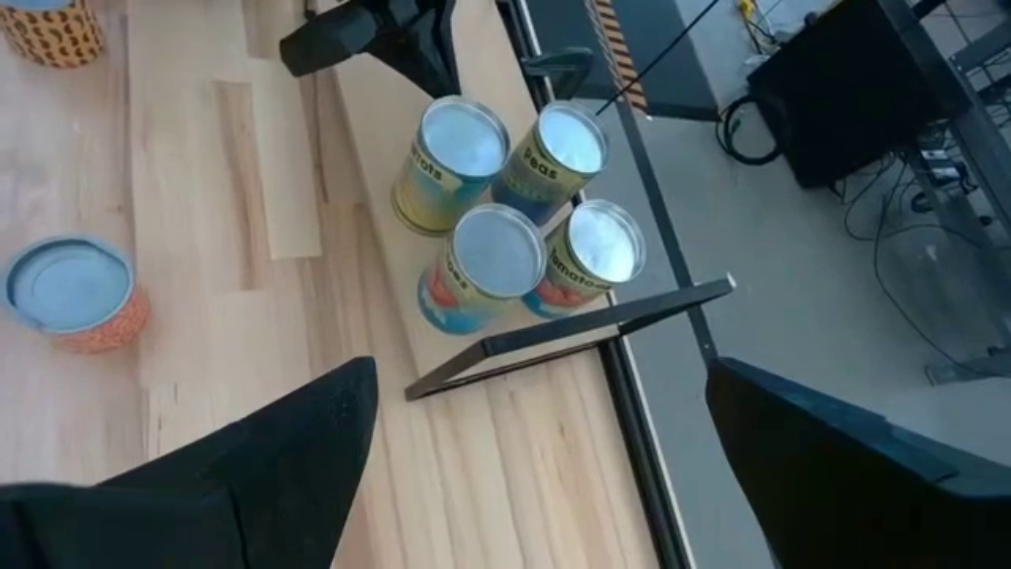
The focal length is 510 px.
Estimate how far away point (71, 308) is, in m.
0.32
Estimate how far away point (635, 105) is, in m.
2.03
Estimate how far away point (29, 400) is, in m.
0.33
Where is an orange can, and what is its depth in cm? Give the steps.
Position in the image: (75, 297)
Edge pixels: (48, 336), (110, 246)
Size in the image = √((110 - 48)² + (336 - 246)²) = 109 px
True size ≈ 6.4 cm
Depth = focal length × true size / size in the image = 510 × 6.4 / 109 = 29.9 cm
